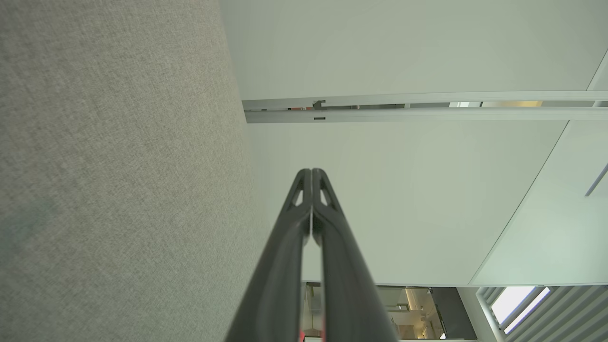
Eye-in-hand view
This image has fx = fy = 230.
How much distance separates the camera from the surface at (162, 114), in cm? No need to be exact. Its depth is about 19 centimeters.
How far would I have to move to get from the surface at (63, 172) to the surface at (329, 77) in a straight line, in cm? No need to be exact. Somewhere around 60 centimeters.
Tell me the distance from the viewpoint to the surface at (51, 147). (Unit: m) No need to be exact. Roughly 0.11 meters from the viewpoint.
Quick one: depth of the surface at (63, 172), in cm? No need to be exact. Depth: 12 centimeters.
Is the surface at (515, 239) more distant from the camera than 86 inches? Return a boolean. false
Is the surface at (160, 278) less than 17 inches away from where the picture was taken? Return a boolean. true
